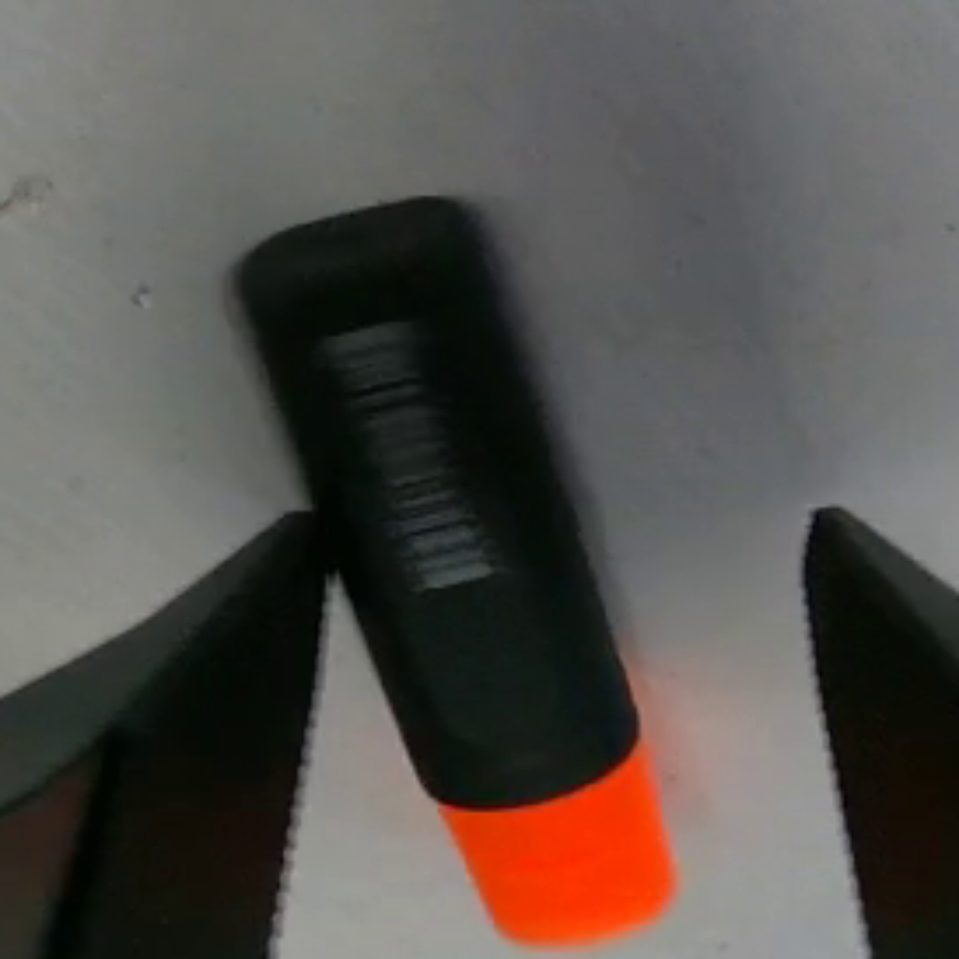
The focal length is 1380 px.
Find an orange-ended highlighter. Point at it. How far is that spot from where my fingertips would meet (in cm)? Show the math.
Where the fingertips would meet: at (564, 496), depth ≈ 14.9 cm
Orange-ended highlighter: at (404, 393), depth ≈ 13.2 cm
Forward = object depth − fingertip depth = 13.2 − 14.9 = -1.7 cm
Right of the fingertips ≈ -1.5 cm
Down from the fingertips ≈ -1.2 cm
Straight-line distance = √(forward² + right² + down²) = √((-1.7)² + (-1.5)² + (-1.2)²) = 2.6 cm
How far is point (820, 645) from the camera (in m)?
0.13
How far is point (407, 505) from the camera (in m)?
0.14
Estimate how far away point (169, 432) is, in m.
0.14
